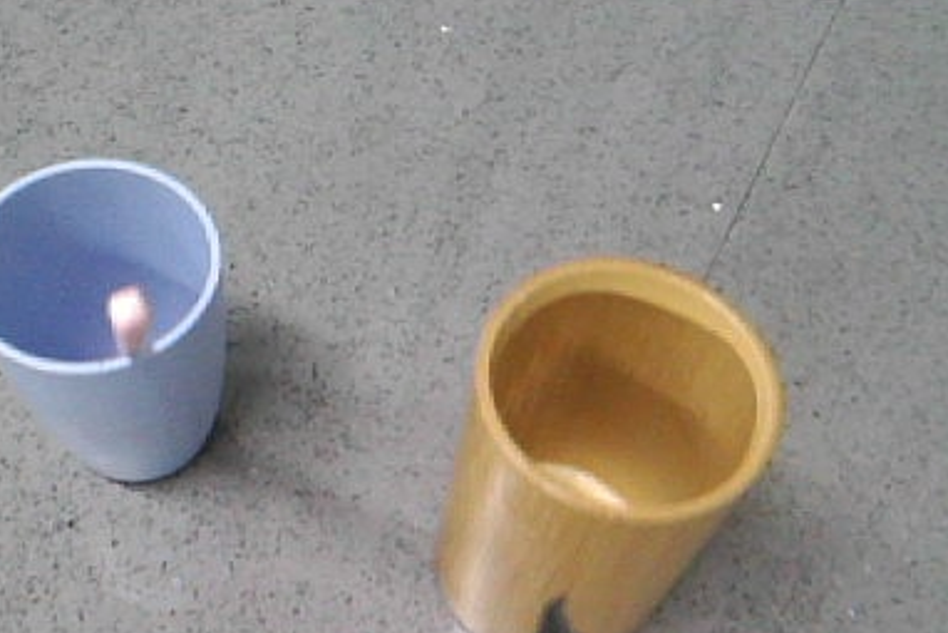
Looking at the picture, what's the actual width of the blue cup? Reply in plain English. It measures about 75 mm.
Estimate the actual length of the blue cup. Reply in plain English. I'd say 107 mm.
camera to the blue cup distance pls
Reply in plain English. I'd say 404 mm.
